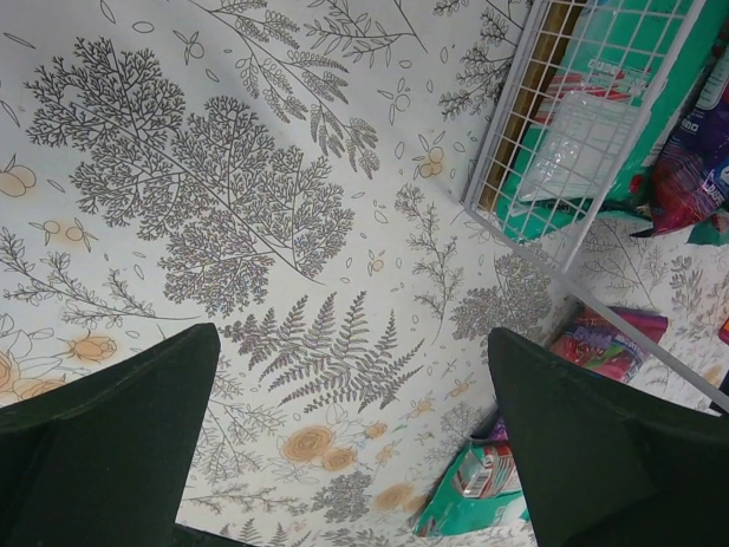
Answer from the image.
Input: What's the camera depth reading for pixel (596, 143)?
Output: approximately 23.4 cm
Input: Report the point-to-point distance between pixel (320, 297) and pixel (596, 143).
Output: approximately 16.8 cm
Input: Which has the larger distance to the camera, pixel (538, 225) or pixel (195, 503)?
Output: pixel (195, 503)
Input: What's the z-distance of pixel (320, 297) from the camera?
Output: approximately 27.6 cm
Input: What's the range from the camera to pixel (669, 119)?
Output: approximately 24.8 cm
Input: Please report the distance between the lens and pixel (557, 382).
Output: approximately 10.1 cm
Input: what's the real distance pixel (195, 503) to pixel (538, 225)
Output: approximately 30.8 cm
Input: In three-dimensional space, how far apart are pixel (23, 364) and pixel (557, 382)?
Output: approximately 25.0 cm
